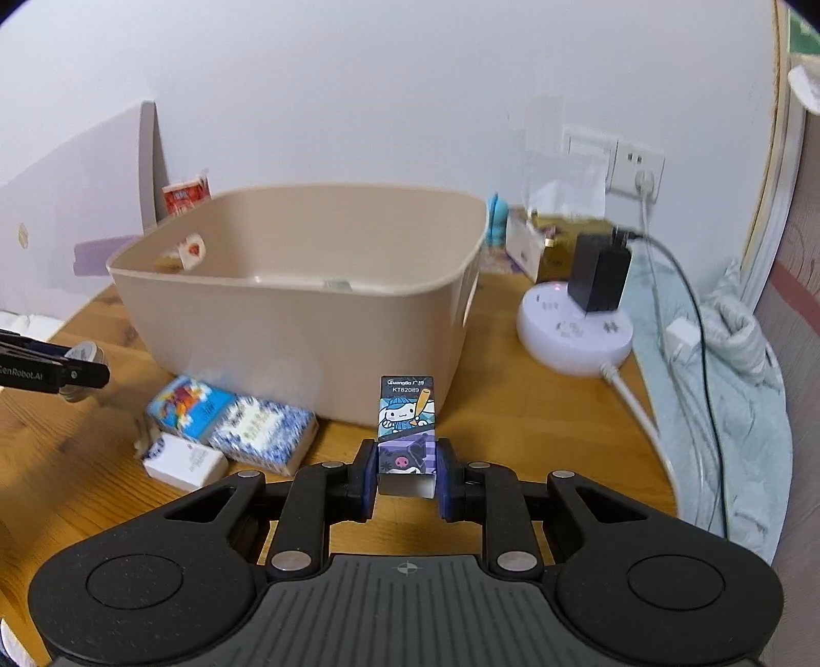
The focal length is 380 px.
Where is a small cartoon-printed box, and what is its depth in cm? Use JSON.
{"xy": [405, 440], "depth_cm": 13.0}
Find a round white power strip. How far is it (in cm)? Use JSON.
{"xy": [573, 341], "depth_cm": 29.1}
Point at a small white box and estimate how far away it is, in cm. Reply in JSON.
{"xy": [183, 464], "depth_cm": 21.6}
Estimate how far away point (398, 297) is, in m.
0.174
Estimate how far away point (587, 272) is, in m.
0.305
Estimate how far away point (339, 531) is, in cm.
20.4
